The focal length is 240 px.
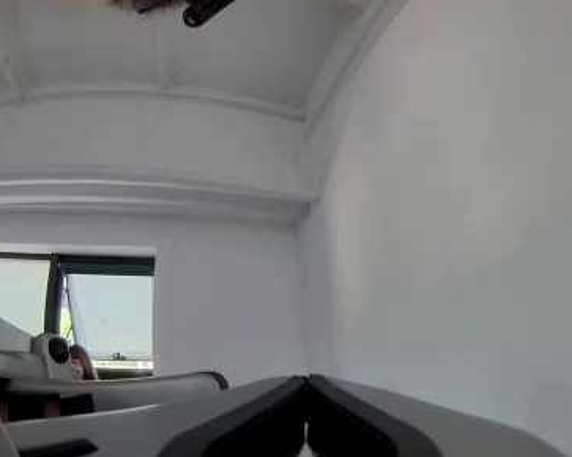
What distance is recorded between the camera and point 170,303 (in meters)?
1.50

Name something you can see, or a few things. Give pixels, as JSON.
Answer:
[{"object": "window", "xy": [44, 311]}]

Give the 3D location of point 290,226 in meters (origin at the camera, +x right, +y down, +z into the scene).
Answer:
(0.038, -0.021, 1.953)

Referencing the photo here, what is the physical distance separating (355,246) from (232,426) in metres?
1.12

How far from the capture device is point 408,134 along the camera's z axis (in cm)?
82.1

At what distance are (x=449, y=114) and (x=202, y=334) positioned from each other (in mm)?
1749

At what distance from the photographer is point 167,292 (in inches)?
59.86

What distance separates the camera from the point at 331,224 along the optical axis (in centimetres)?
137.2

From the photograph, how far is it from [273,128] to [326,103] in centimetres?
54.7

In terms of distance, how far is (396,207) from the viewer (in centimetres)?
86.7

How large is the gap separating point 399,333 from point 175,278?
143.2cm

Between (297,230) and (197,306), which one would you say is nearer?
(197,306)

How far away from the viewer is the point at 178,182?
1309 mm

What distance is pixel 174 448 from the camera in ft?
0.14

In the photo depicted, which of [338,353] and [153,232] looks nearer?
[338,353]

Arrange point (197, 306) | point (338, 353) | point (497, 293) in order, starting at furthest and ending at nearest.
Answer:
point (197, 306)
point (338, 353)
point (497, 293)

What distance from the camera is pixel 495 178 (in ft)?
1.61

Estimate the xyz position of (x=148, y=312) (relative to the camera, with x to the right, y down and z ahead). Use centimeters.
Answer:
(-108.7, 62.6, 168.4)
